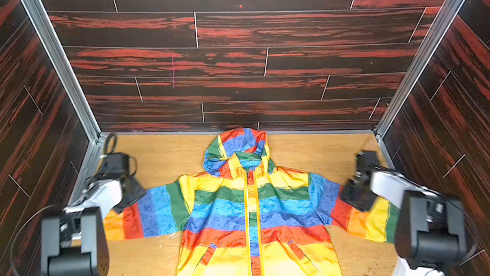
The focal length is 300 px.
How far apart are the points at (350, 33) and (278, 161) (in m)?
0.487
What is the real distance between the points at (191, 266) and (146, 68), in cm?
66.1
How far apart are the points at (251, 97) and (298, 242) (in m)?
0.536
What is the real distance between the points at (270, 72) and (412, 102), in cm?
52.0
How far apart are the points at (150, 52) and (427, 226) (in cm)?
87.7
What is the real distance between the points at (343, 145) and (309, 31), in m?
0.485
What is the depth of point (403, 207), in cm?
56.3
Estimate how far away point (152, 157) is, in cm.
117.9
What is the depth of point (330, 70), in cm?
102.2
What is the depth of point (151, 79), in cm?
104.5
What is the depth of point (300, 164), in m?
1.130
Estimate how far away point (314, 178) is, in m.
1.063
